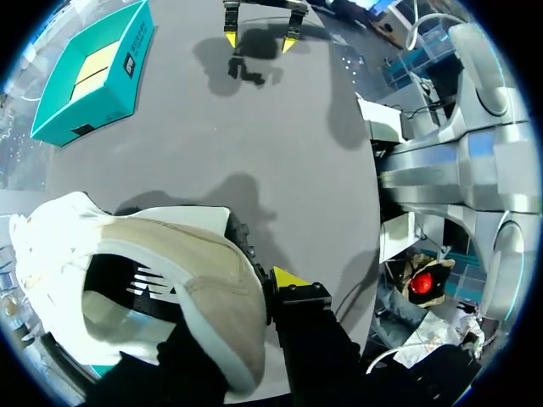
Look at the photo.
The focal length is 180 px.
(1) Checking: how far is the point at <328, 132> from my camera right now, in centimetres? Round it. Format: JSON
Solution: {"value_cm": 41}
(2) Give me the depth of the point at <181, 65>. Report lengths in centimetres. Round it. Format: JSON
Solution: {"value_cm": 32}
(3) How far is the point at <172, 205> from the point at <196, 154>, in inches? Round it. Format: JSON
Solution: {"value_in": 4}
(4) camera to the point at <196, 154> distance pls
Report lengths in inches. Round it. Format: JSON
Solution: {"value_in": 13}
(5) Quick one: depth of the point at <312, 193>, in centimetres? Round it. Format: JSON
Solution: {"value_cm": 40}
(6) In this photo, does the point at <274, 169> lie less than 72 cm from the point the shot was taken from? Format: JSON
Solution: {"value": true}
